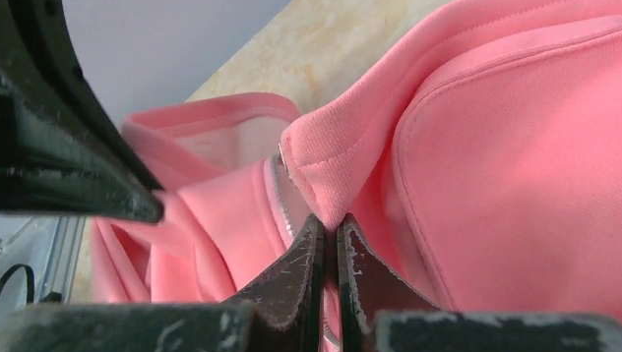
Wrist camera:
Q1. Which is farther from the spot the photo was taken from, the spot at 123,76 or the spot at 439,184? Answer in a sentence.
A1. The spot at 123,76 is deeper.

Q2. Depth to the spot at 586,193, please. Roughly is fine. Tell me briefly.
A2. Roughly 0.15 meters.

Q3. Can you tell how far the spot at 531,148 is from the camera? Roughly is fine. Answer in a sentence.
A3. That's 0.16 meters.

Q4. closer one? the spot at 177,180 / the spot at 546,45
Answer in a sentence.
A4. It looks like the spot at 546,45 is nearer.

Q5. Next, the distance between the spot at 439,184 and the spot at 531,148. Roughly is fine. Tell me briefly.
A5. ~0.04 meters

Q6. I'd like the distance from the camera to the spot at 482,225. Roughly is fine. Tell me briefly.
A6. 0.17 meters from the camera.

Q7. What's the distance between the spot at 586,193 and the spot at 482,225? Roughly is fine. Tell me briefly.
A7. 0.04 meters or so.

